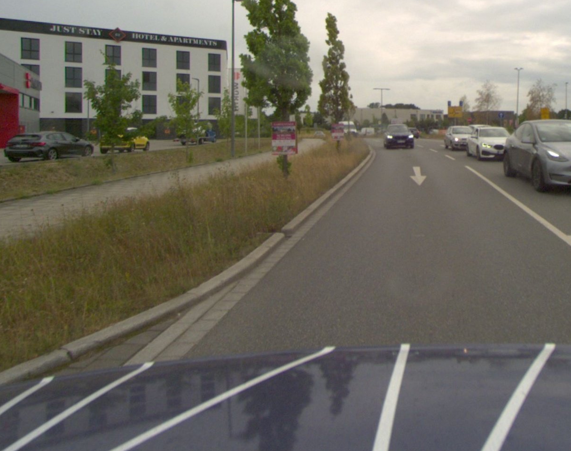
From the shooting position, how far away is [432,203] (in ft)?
28.2

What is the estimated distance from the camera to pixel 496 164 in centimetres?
1538

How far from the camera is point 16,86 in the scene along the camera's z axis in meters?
38.8

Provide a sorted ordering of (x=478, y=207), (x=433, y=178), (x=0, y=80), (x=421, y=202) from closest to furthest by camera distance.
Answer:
(x=478, y=207)
(x=421, y=202)
(x=433, y=178)
(x=0, y=80)

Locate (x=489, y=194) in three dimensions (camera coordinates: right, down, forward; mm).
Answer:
(4673, -584, 9176)

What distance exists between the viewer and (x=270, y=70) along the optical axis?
33.7ft

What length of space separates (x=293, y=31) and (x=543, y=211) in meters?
7.24

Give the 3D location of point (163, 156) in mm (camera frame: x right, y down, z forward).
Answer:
(-7550, -4714, 31133)

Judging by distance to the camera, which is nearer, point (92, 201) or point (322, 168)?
point (92, 201)

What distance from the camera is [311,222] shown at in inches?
305

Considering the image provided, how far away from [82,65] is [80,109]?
5.60m

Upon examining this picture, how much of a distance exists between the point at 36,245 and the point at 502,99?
5808 centimetres

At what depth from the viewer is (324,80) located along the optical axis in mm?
21228

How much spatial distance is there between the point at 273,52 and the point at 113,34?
2286 inches

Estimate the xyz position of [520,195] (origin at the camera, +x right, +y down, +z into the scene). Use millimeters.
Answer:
(5133, -506, 8602)

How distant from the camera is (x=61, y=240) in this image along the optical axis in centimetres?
681

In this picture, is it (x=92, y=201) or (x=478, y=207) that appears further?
(x=92, y=201)

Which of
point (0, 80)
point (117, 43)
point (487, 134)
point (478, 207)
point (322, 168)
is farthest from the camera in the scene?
point (117, 43)

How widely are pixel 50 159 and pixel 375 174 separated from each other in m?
17.1

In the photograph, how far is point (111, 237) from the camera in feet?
22.4

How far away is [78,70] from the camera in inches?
2383

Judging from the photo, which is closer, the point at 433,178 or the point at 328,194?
the point at 328,194

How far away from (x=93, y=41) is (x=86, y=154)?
40.8 meters
